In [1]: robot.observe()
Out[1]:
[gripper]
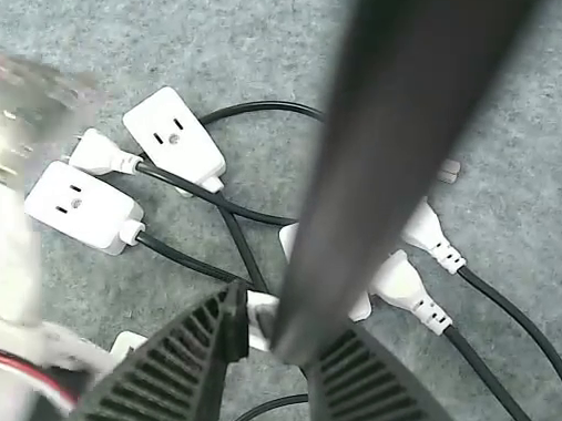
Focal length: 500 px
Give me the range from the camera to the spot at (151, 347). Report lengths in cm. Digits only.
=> 10.0
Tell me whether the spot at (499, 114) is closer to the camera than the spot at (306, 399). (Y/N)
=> N.
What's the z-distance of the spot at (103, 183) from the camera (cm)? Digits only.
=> 24.6
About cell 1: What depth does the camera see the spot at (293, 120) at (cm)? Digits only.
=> 27.3
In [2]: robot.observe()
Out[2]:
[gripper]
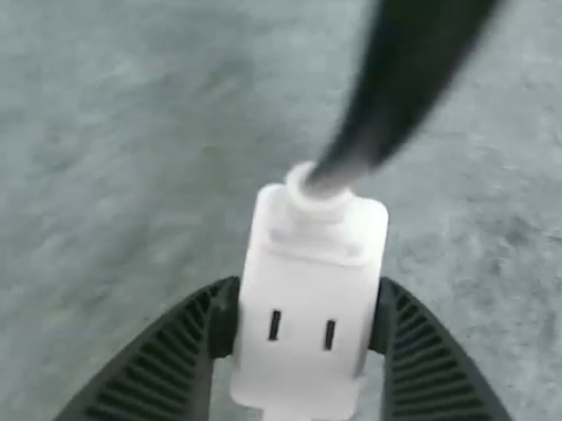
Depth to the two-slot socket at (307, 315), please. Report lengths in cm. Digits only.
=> 12.0
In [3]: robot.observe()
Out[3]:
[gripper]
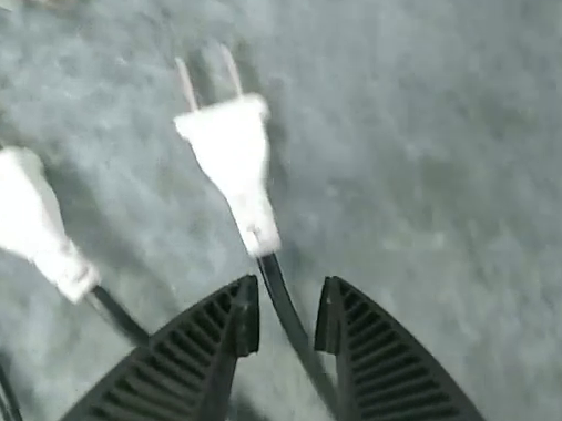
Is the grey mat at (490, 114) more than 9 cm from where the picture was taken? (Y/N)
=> Y.
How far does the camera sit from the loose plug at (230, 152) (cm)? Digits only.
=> 13.5
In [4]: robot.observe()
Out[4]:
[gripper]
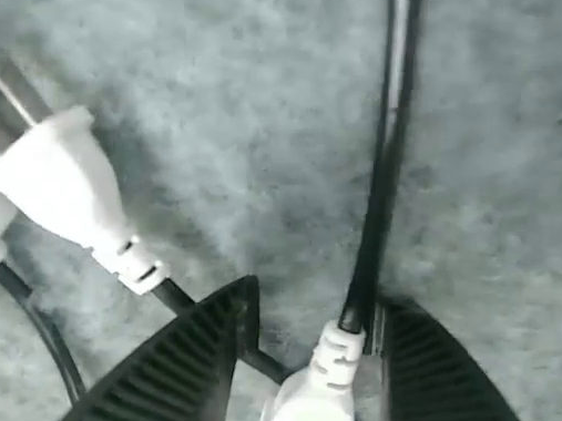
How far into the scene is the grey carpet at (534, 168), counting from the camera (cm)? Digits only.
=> 10.1
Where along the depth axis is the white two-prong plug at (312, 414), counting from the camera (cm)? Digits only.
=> 11.7
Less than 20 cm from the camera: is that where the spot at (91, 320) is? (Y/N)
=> Y.
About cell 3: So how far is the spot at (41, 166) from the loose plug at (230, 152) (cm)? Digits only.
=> 5.2
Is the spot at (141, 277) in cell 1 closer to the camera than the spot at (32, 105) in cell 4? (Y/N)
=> N.
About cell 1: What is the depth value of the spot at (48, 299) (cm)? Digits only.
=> 24.7
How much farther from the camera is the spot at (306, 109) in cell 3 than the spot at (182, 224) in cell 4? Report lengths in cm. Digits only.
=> 3.0
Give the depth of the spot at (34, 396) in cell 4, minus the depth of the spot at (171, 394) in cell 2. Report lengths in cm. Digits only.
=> 5.6
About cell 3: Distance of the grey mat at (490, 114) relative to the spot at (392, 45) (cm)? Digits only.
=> 3.6
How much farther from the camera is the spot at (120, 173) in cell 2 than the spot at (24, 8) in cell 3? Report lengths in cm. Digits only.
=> 3.5
